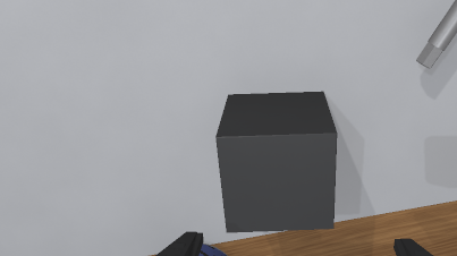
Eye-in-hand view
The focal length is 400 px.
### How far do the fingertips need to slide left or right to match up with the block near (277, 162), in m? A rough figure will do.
left 0.01 m

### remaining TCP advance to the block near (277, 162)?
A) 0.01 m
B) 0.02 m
B

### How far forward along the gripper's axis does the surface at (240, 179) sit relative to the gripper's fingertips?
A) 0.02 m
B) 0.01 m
A

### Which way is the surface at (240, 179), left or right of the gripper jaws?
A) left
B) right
A

